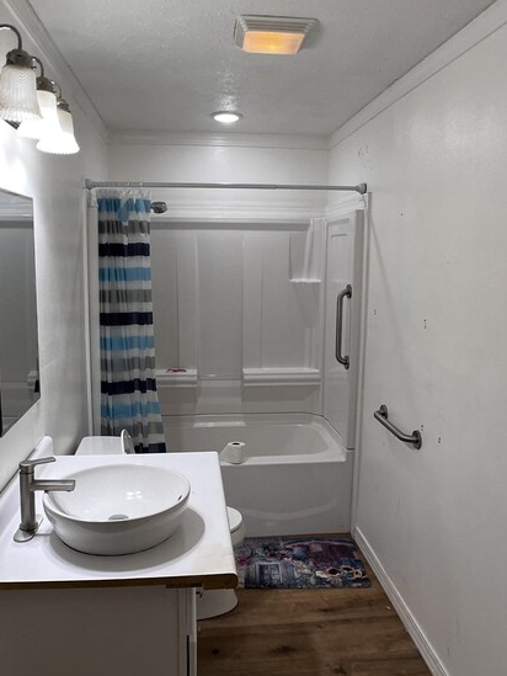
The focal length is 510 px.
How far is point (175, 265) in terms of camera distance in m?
3.45

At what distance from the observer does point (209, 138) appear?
10.8 feet

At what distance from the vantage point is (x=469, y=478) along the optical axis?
67.7 inches

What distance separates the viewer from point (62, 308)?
217cm

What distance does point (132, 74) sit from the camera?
7.18 ft

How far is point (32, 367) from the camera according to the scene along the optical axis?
1695 mm

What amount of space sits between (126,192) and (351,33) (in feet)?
4.58

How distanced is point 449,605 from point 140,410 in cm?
166

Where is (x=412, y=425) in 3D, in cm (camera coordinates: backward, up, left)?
(-215, -36, -66)

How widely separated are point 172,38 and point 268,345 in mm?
2174

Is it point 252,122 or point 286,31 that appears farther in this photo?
point 252,122

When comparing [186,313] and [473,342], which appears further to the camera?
[186,313]

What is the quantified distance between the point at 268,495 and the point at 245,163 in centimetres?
211

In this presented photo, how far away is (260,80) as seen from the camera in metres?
2.23

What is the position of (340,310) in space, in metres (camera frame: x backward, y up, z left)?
(-2.89, 0.16, -0.49)

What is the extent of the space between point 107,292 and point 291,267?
137 centimetres

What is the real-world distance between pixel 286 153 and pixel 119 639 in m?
2.95

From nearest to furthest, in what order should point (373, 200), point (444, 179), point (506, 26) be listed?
point (506, 26)
point (444, 179)
point (373, 200)

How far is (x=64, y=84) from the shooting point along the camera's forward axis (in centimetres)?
211

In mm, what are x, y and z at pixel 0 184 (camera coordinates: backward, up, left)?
(-1435, 439, 720)

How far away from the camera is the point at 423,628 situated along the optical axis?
2.09m

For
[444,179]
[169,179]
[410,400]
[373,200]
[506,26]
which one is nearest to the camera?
[506,26]

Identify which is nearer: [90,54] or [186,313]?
[90,54]
